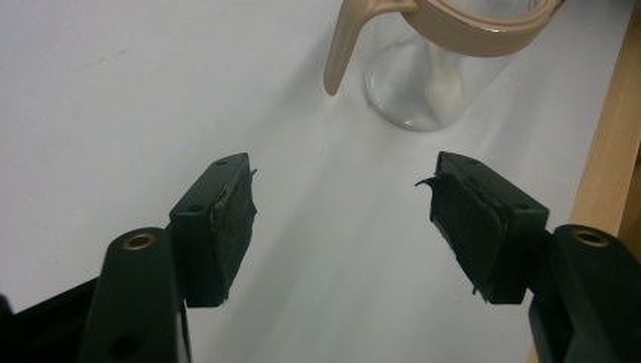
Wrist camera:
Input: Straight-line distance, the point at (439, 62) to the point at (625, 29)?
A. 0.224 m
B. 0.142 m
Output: A
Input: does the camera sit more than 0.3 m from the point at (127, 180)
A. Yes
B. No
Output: B
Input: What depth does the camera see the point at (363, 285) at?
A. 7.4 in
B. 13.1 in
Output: A
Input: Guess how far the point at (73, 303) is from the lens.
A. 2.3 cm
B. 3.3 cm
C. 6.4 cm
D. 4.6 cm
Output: C
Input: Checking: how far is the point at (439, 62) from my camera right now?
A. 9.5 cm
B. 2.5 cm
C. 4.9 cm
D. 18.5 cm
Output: D
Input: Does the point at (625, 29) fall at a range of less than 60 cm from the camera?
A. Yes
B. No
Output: A
